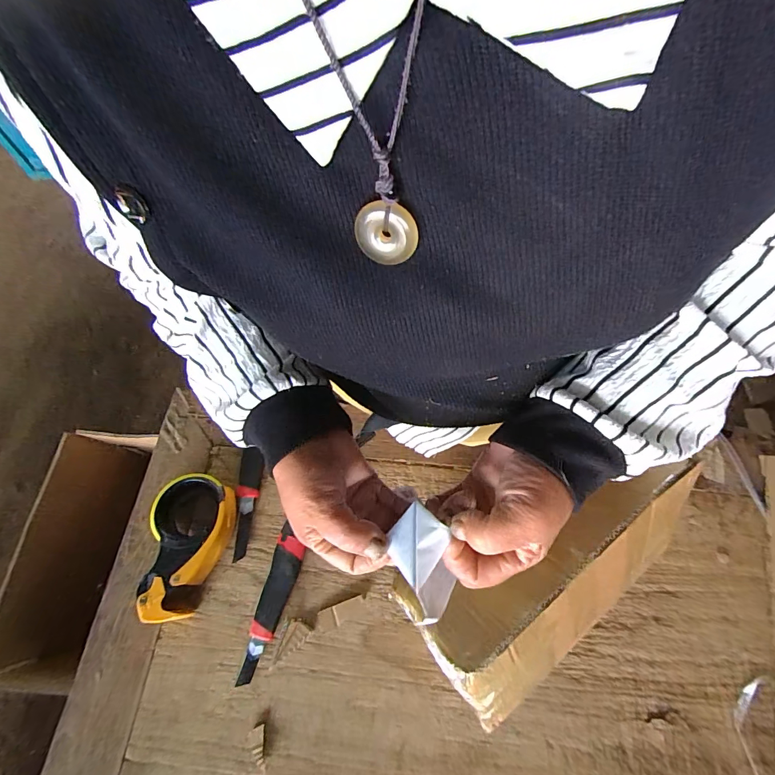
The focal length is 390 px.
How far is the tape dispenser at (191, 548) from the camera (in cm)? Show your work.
Edge pixels: (198, 473), (173, 621)
Actual span ≈ 19.3 cm
Apparent span = √((198 − 173)² + (621 − 473)²) = 150 px
Distance = focal length × actual span / apparent span = 390 × 19.3 / 150 = 50.2 cm
